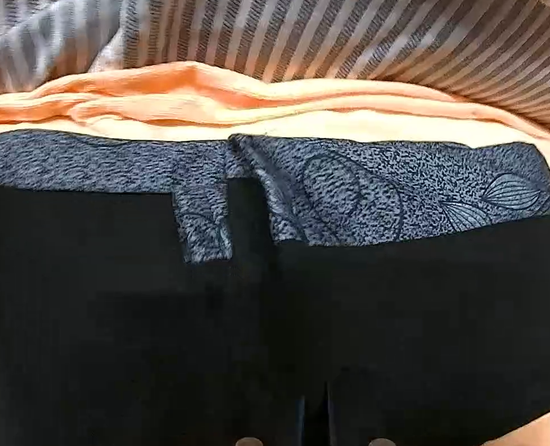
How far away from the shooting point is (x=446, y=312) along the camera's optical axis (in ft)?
0.497

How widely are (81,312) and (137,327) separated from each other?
0.032 metres

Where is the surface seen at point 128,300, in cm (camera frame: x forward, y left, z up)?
(15.5, 7.1, -3.4)

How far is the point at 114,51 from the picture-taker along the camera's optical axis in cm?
21.9

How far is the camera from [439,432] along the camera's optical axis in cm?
12.4

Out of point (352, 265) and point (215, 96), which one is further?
point (215, 96)

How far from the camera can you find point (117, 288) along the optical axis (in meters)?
0.158

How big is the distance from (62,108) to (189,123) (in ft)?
0.322

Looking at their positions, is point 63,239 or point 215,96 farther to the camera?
point 215,96

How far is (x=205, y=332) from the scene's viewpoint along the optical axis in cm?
14.8

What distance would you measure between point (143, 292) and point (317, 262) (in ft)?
0.275

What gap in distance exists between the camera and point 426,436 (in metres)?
0.123

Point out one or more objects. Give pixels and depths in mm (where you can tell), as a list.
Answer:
- striped duvet (371,9)
- grey-blue patterned waistband (405,196)
- pants (98,333): 144 mm

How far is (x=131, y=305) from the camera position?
6.02 inches

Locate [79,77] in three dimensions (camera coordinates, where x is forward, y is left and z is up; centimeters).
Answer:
(21.4, 14.4, 11.3)

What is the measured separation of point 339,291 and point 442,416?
0.077 meters

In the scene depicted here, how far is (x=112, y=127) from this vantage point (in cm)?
22.2
